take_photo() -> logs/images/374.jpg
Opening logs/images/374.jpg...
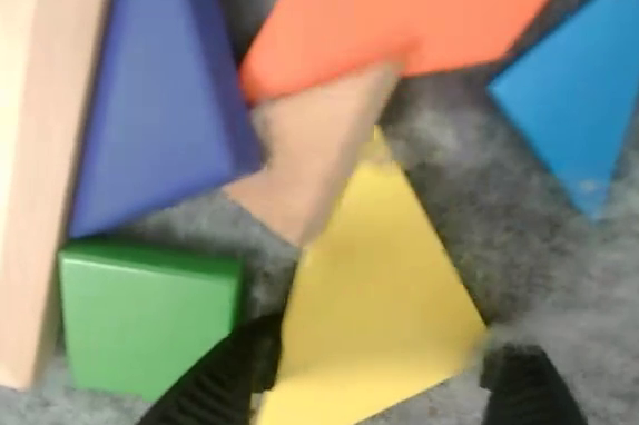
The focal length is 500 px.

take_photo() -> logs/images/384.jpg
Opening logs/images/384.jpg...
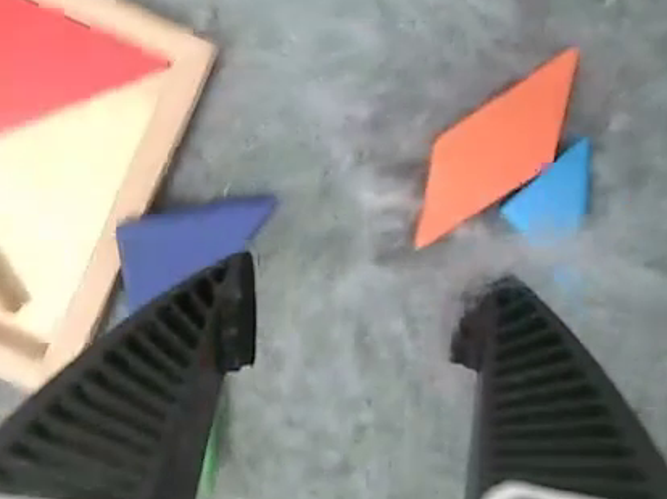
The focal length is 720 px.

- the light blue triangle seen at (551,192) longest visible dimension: 3 cm
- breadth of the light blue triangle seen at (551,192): 2 cm
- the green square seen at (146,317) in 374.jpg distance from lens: 11 cm
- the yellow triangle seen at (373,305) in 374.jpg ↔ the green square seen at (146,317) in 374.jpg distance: 5 cm
